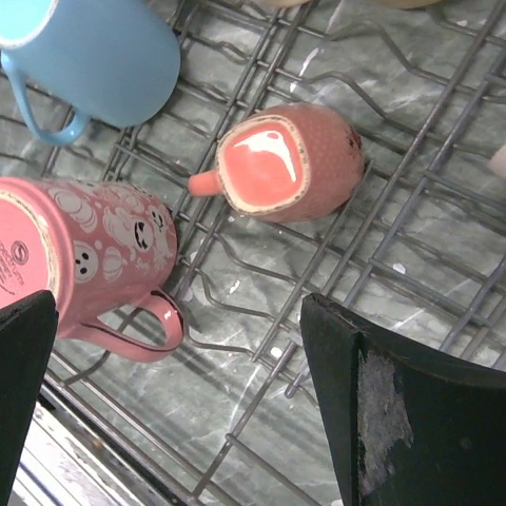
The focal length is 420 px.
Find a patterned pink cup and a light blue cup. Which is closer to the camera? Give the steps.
Patterned pink cup: pixel (59, 258), depth ≈ 19.1 cm
Light blue cup: pixel (91, 53), depth ≈ 23.1 cm
Compare the depths: 19.1 < 23.1
Closer to the camera: patterned pink cup
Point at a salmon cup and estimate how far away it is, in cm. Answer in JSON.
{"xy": [286, 158], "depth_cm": 18.1}
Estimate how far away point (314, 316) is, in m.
0.13
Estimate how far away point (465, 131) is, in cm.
23.5
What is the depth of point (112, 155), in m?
0.32
